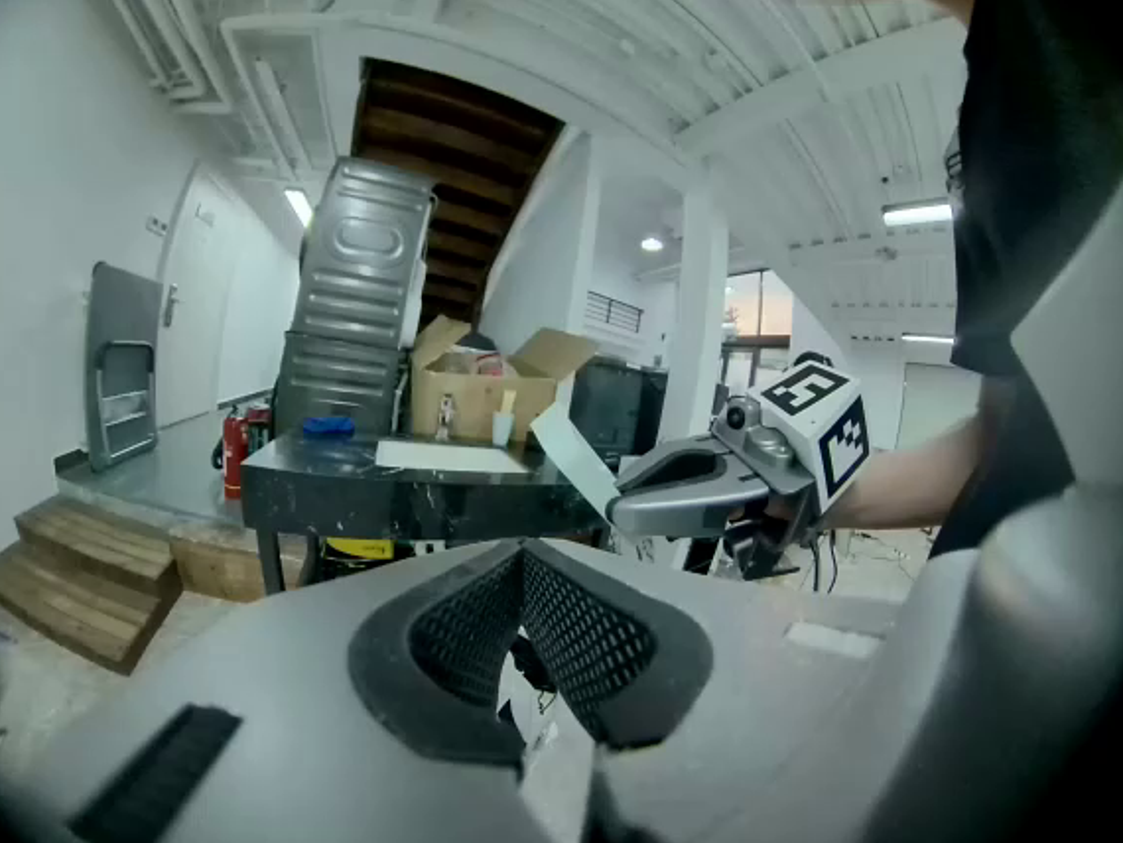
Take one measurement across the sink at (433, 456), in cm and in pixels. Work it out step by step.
Real span ≈ 42.8 cm
Edges: (377, 453), (519, 461)
Span in pixels = √((519 - 377)² + (461 - 453)²) = 142 px
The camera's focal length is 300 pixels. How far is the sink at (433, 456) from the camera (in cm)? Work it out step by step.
Distance from the camera = focal length × real span / span in pixels = 300 × 42.8 / 142 = 90.4 cm
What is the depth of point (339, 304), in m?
1.128
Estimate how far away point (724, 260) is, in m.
1.678
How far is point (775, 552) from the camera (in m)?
0.163
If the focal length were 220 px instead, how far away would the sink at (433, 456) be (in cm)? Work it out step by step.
Distance from the camera = focal length × real span / span in pixels = 220 × 42.8 / 142 = 66.3 cm
